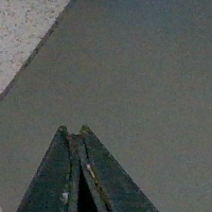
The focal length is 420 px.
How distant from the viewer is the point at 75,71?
24.5 cm

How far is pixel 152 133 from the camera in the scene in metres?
0.231

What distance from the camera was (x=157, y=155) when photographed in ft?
0.752

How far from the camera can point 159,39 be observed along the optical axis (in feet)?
0.774

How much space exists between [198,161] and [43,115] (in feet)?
0.277

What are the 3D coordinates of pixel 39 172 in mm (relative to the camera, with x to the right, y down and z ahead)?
(-13, 13, 82)

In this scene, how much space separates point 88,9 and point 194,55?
0.065 meters

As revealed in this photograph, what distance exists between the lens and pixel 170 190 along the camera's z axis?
22.6 centimetres

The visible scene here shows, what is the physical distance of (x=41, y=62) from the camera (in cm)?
24.8

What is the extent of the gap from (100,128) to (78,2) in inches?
2.96

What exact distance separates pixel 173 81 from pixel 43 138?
78 millimetres

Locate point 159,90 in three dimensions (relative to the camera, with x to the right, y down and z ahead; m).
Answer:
(0.027, -0.009, 0.232)

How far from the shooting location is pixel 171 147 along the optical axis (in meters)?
0.228

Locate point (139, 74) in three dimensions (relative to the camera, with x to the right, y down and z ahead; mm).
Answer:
(17, -17, 236)

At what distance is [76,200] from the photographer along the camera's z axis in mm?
78

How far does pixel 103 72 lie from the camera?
9.48 inches

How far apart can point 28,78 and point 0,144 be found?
0.042m
